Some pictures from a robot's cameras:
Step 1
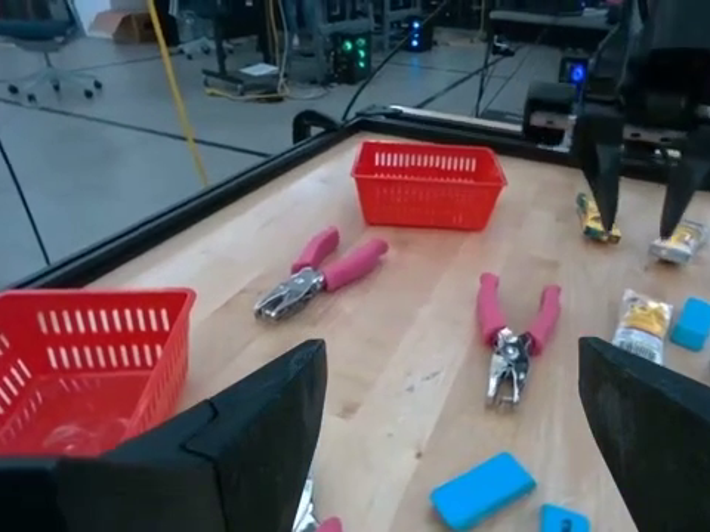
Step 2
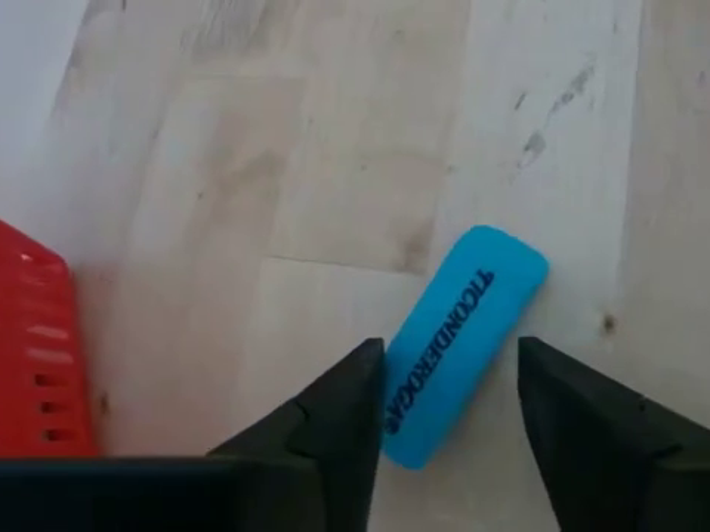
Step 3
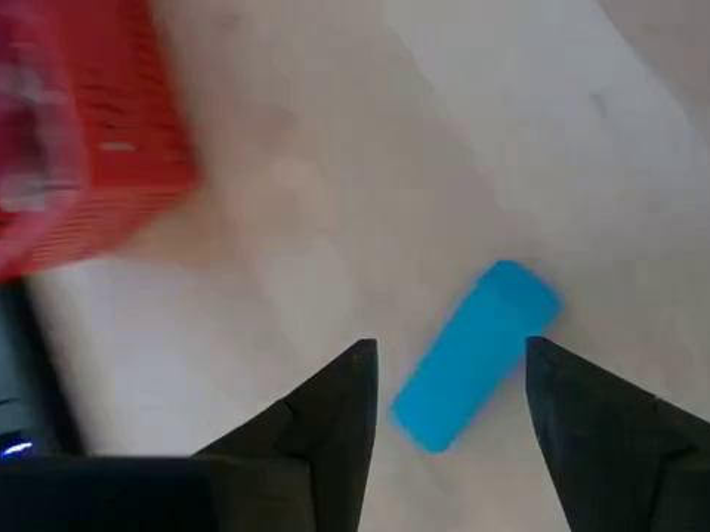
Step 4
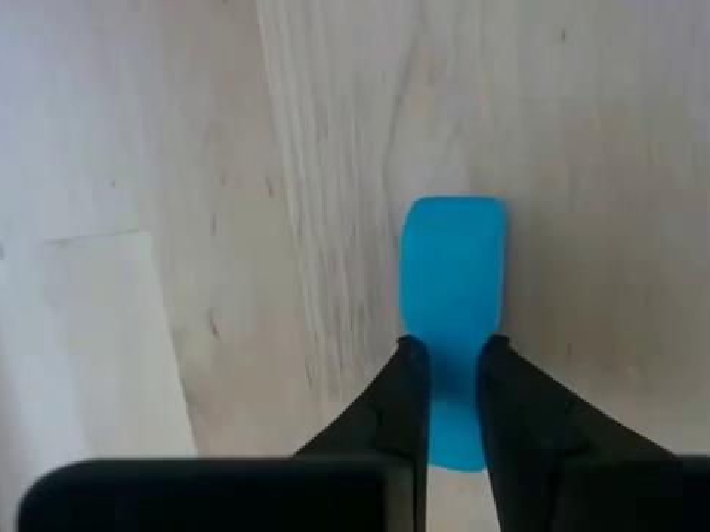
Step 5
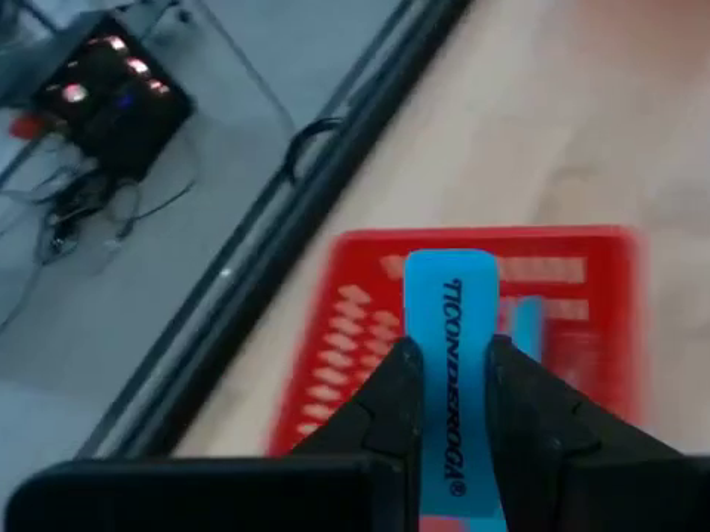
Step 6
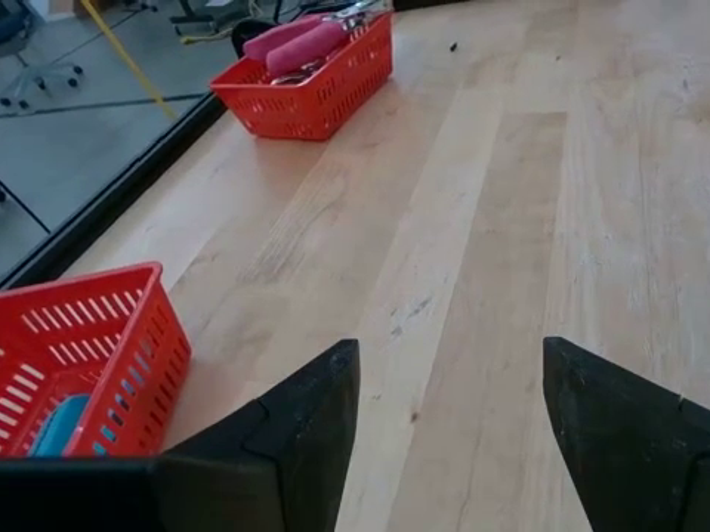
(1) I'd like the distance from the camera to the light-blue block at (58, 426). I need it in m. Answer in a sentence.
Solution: The camera is 0.23 m from the light-blue block at (58, 426).
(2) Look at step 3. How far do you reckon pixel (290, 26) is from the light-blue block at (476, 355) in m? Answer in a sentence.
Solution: That's roughly 0.12 m.
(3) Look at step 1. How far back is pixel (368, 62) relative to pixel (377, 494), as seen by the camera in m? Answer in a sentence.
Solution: Pixel (368, 62) is 3.69 m farther back.
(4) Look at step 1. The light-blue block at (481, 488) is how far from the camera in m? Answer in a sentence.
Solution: That's 0.23 m.
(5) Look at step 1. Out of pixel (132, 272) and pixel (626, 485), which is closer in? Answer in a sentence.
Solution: Pixel (626, 485) is closer to the camera.
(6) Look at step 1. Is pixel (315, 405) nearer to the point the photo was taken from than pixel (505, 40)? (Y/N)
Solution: Y
